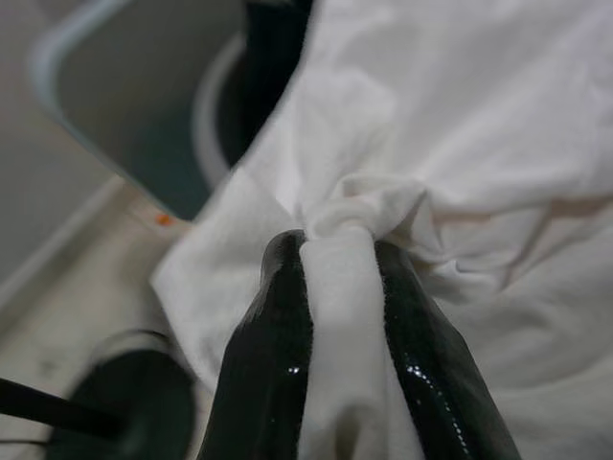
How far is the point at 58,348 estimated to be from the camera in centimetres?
83.5

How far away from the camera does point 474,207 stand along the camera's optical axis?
9.0 cm

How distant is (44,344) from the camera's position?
84.4 cm

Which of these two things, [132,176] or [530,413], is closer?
[530,413]

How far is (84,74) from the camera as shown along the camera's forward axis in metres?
0.262

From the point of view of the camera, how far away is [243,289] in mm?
105

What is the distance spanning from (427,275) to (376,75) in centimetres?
5.9

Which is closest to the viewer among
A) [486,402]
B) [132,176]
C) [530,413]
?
[486,402]

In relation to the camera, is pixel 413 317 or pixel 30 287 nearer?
pixel 413 317

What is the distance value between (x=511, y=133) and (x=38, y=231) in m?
1.046

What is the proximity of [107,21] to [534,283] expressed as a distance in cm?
29.9

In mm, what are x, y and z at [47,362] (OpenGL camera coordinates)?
(-560, -287, -827)

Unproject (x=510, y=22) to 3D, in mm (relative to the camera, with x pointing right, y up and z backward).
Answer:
(46, 47, -88)

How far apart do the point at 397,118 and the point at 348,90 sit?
0.80 inches

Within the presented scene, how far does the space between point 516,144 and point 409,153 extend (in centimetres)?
2.4

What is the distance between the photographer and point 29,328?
2.849 ft

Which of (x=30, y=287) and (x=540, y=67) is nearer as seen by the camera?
(x=540, y=67)

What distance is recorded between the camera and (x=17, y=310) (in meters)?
0.897

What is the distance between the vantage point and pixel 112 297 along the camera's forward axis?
0.872m

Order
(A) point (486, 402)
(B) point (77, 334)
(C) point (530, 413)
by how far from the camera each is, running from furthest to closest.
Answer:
(B) point (77, 334) > (C) point (530, 413) > (A) point (486, 402)

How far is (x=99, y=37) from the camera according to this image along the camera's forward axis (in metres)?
0.262

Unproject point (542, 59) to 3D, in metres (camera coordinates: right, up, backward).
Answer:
(0.052, 0.038, -0.087)

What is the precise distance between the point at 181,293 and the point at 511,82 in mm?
99
